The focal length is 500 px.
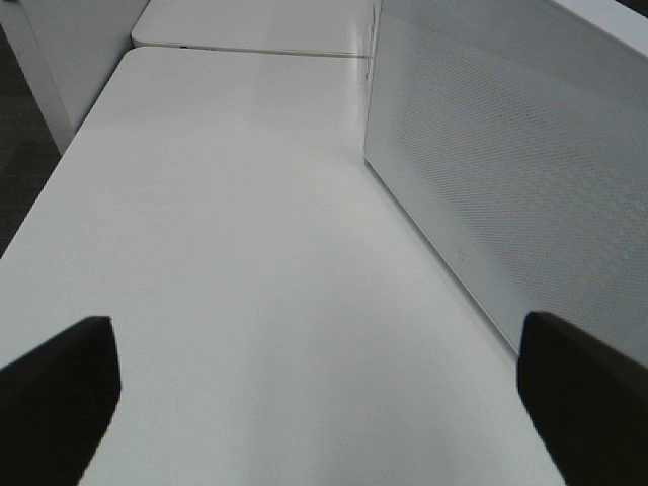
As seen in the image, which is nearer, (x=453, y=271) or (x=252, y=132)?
(x=453, y=271)

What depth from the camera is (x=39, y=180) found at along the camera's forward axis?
149.7 centimetres

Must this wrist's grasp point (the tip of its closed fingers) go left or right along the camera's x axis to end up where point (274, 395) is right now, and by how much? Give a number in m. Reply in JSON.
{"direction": "left", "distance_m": 0.034}

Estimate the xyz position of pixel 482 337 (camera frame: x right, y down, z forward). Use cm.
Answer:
(12.5, 9.1, 39.3)

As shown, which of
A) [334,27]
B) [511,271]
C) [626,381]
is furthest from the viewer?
[334,27]

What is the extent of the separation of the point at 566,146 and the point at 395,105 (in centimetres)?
18.8

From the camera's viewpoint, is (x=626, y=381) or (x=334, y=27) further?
(x=334, y=27)

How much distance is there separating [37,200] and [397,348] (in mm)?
370

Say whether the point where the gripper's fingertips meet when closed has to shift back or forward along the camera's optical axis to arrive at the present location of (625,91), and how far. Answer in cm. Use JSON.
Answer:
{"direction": "forward", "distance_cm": 11.7}

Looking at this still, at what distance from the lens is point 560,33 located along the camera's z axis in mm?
261

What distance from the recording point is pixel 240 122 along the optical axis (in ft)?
1.880

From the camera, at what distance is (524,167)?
1.029ft

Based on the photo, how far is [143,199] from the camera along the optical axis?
492 millimetres

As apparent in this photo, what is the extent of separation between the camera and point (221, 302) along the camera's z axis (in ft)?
1.356

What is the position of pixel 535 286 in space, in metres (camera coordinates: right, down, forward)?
(0.143, 0.044, 0.339)

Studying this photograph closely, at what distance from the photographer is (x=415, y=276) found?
1.413ft

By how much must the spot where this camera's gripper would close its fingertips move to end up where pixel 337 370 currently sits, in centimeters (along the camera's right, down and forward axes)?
(1.2, 8.0, 25.3)

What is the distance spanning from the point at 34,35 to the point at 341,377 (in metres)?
0.425

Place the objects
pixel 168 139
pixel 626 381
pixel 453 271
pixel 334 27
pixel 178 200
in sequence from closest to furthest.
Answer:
pixel 626 381 < pixel 453 271 < pixel 178 200 < pixel 168 139 < pixel 334 27

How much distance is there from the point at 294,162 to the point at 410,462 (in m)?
0.308

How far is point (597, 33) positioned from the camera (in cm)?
24.2

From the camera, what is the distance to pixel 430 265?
1.440 ft

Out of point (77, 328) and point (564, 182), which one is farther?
point (564, 182)

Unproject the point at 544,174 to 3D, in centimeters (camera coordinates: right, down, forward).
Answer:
(13.3, -2.8, 30.1)

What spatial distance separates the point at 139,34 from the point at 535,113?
1.927 ft

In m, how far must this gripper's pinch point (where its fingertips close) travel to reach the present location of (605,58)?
0.212

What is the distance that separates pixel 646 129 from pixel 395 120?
0.784 ft
